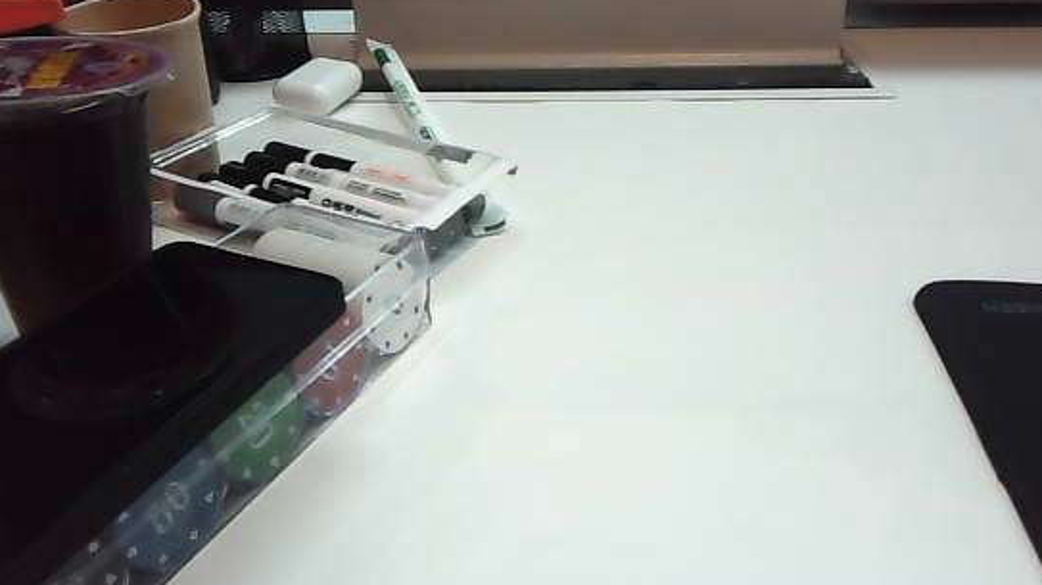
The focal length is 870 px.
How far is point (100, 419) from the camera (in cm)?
24.1
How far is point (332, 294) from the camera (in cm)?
28.9
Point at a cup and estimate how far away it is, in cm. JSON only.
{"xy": [39, 117], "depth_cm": 27.4}
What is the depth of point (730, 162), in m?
0.497
